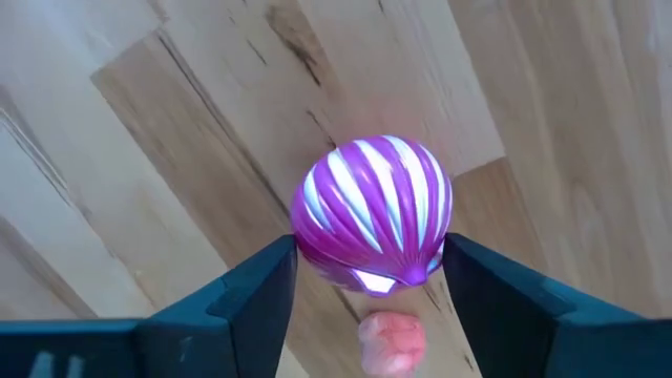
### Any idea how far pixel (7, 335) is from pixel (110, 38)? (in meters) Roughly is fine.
0.13

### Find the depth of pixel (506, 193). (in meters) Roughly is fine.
0.13

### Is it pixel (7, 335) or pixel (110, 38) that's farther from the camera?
pixel (110, 38)

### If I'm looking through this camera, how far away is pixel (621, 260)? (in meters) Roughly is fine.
0.14

